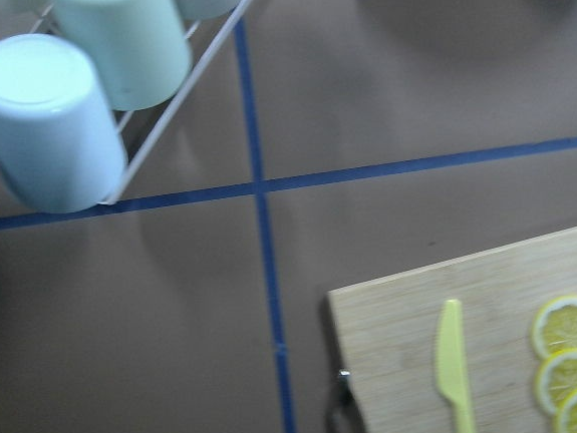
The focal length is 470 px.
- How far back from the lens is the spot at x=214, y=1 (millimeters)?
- 299 mm.
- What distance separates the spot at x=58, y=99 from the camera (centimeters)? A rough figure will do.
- 23 cm.
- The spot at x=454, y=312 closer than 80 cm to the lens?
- Yes.
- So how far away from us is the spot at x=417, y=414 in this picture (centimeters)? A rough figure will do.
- 37 cm.
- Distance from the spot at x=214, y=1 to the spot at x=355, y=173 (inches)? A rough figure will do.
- 7 in.
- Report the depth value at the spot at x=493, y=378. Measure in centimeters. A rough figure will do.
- 37 cm.
